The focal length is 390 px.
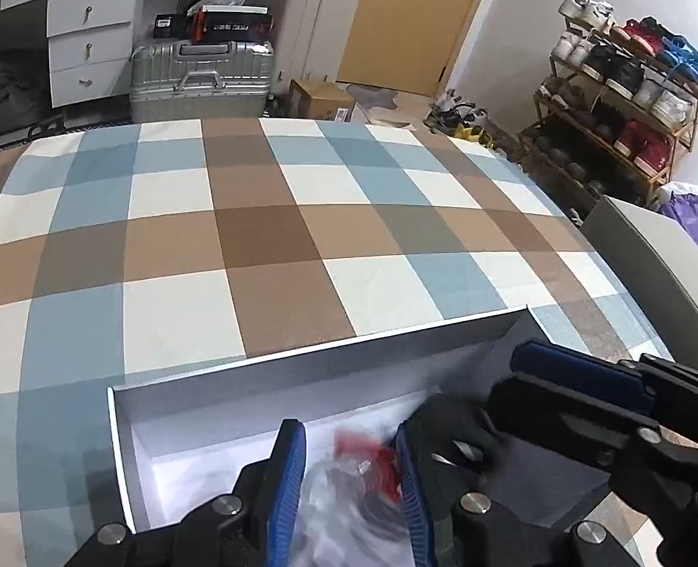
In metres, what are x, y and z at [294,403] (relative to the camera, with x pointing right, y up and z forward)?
(-0.022, -0.048, 0.149)

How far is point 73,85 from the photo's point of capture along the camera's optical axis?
1.036 metres

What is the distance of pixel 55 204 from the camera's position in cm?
23.2

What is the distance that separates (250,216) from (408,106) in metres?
1.923

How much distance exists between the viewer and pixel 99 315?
18.0cm

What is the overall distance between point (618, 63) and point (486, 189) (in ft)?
3.892

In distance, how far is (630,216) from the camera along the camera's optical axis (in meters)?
0.408

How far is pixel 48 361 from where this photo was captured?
6.00 inches

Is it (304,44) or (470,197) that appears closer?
(470,197)

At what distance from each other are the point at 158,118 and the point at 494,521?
4.401 ft

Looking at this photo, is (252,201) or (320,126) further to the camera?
(320,126)

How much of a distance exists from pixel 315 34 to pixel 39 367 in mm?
1488

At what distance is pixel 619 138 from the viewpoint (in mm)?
1076

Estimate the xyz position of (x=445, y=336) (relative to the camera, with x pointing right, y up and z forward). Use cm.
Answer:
(4.1, -2.2, 16.0)

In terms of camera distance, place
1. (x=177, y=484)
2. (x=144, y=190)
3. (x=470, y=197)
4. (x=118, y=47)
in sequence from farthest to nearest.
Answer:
(x=118, y=47) → (x=470, y=197) → (x=144, y=190) → (x=177, y=484)

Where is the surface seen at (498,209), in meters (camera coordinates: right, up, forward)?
(0.154, 0.081, 0.380)

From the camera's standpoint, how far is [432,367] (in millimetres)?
178

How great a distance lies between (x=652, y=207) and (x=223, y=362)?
1.502 meters

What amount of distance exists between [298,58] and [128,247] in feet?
4.534

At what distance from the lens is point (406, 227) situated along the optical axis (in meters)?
0.306

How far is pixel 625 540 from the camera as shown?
0.154 m

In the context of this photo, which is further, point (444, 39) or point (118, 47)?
point (444, 39)

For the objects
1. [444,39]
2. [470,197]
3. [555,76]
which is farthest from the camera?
[444,39]
